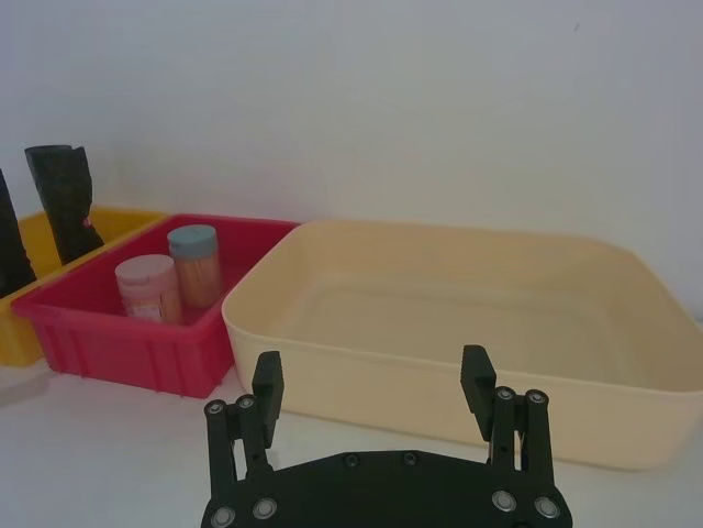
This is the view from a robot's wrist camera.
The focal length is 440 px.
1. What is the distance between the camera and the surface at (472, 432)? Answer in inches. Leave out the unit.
12.0
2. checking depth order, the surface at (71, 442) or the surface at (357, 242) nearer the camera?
surface at (71, 442)
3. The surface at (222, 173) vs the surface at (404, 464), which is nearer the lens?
surface at (404, 464)
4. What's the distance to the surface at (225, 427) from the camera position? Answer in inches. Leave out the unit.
5.3
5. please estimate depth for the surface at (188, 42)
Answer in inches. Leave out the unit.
19.0
